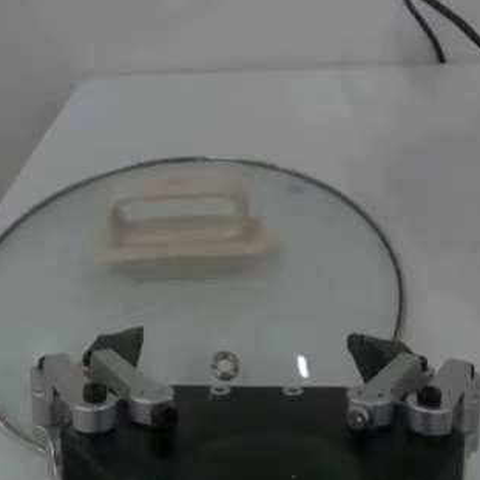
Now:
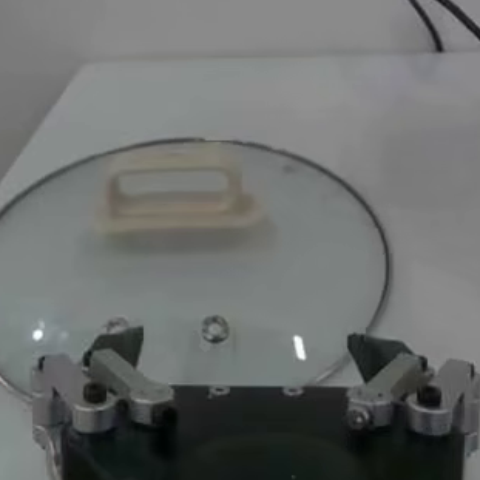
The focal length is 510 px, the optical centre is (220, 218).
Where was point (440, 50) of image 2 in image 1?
[442, 61]
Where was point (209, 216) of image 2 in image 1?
[215, 243]
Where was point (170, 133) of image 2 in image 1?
[171, 152]
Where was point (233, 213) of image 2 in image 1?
[241, 240]
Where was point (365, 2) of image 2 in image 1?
[366, 15]
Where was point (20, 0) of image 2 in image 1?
[17, 17]
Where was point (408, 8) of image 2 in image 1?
[409, 19]
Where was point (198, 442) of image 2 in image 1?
on the gripper
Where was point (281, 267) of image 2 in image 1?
[291, 295]
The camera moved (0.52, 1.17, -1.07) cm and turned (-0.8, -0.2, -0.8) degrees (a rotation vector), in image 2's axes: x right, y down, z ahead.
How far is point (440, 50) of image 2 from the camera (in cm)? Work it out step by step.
Same point in image 1: (442, 61)
Lens distortion: small
With the camera's turn undone = (442, 61) rotated by (0.8, 0.2, 0.8) degrees = (447, 56)
Parallax in x = 447 - 440 = 7 px, too small to triangulate
Depth ≈ 62.6 cm
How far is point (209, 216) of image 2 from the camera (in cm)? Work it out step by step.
Same point in image 1: (215, 243)
Lens distortion: small
With the camera's turn undone = (215, 243) rotated by (0.8, 0.2, 0.8) degrees = (216, 236)
Parallax in y = 236 - 216 = 20 px
Pixels from centre = 236 - 218 = 18 px
Depth = (focal length · move down - pixels from centre · move ahead) / parallax = (510 · 1.17 - 18 · (-1.07)) / 20 = (596.7 - (-19.26)) / 20 = 615.96 / 20 = 30.8 cm
